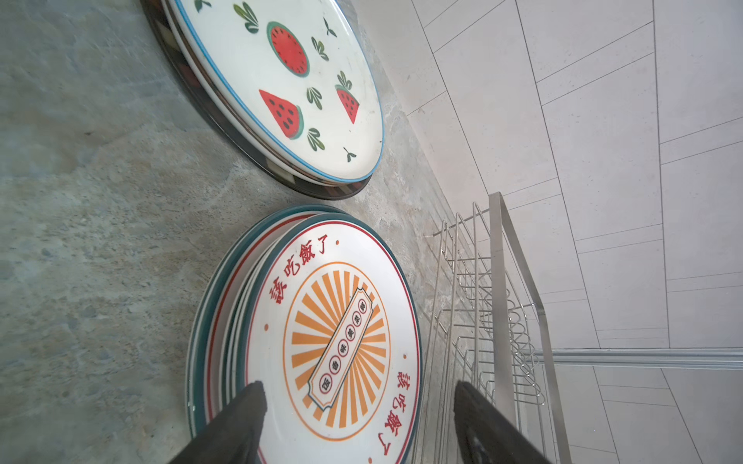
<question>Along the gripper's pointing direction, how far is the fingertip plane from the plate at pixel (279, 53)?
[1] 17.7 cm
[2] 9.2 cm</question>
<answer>1</answer>
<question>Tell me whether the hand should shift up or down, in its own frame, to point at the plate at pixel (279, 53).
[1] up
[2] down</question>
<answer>1</answer>
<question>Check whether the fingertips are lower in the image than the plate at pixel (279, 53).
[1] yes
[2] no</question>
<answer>1</answer>
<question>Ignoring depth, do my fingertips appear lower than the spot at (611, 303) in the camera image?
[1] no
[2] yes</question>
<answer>2</answer>
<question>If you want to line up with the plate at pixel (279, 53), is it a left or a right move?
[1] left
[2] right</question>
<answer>1</answer>
